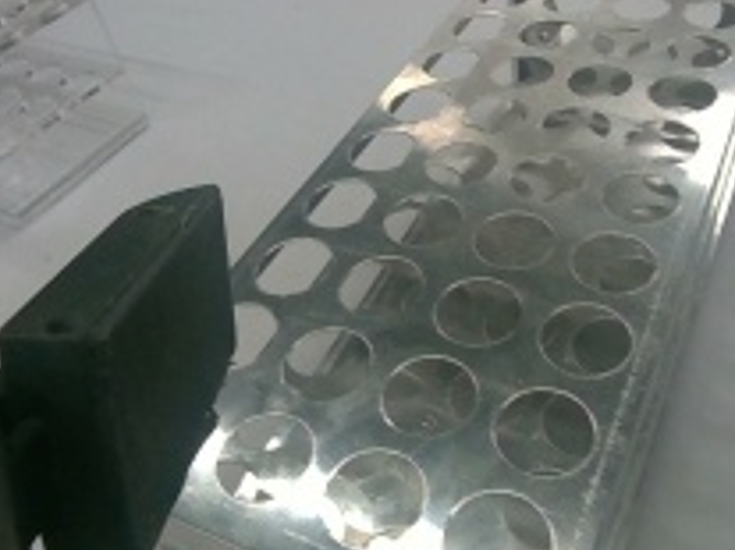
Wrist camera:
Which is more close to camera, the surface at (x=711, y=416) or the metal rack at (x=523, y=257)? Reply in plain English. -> The metal rack at (x=523, y=257).
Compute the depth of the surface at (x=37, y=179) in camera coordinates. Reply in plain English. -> 35.6 cm.
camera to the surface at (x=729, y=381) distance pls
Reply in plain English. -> About 22.6 cm.
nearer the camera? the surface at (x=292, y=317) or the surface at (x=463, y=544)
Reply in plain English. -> I'd say the surface at (x=463, y=544).
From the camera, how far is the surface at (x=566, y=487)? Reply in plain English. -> Roughly 13.6 cm.
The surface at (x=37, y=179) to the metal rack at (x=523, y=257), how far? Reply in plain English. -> My estimate is 26.0 cm.
